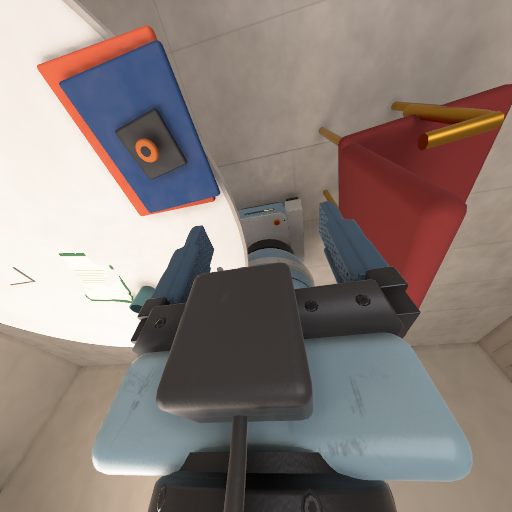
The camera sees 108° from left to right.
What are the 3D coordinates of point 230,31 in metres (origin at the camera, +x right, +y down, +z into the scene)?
(-0.109, -0.956, 0.781)

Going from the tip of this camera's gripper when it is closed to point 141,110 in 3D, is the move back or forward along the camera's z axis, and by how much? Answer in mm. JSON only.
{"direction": "forward", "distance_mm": 184}

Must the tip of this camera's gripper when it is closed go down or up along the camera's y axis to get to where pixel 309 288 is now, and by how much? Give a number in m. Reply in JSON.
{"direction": "down", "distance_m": 0.036}

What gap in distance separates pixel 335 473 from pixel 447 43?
57.72 inches

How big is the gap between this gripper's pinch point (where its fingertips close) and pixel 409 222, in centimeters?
32.5

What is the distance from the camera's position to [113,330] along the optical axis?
1.00m

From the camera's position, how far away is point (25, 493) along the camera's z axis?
245.6 centimetres

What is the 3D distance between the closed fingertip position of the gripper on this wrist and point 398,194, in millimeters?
342

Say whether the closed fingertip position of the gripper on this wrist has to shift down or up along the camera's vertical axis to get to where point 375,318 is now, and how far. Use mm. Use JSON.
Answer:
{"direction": "down", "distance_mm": 44}

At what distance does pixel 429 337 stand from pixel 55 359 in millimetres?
6106

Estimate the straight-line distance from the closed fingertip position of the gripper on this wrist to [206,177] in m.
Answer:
0.33

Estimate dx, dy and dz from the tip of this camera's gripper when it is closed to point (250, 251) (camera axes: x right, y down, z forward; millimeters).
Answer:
(-41, -7, 1070)

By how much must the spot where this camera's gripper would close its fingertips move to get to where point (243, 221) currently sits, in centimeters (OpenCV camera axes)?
(-8.3, -19.4, 100.0)

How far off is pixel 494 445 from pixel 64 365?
6258 mm

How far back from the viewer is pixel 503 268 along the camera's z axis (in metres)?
1.67

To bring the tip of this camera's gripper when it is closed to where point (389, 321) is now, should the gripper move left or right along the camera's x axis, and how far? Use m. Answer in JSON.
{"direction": "right", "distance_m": 0.037}

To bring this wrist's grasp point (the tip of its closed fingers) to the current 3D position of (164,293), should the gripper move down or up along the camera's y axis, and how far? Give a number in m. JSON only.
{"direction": "down", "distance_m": 0.044}

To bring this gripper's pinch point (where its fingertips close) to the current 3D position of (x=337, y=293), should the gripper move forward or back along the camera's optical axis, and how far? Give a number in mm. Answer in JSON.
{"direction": "back", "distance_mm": 88}

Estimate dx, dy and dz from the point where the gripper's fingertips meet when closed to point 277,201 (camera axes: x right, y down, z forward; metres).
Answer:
(0.146, -0.358, 1.128)

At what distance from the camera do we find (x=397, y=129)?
0.57 m
